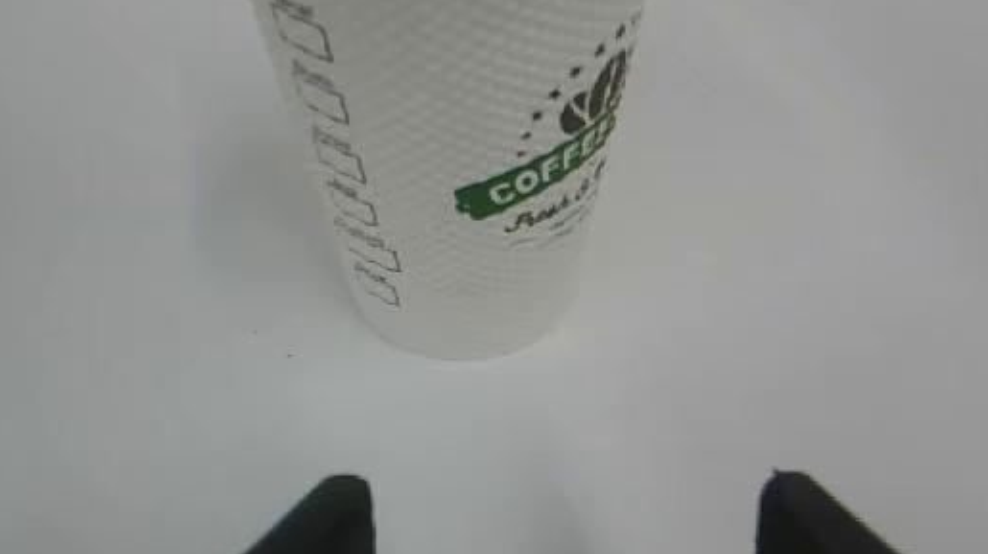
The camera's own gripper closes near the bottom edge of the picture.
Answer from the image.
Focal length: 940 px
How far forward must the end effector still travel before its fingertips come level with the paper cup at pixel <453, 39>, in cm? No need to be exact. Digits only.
5
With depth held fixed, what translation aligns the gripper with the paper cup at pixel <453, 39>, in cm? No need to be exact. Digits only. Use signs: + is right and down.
[-2, -6]
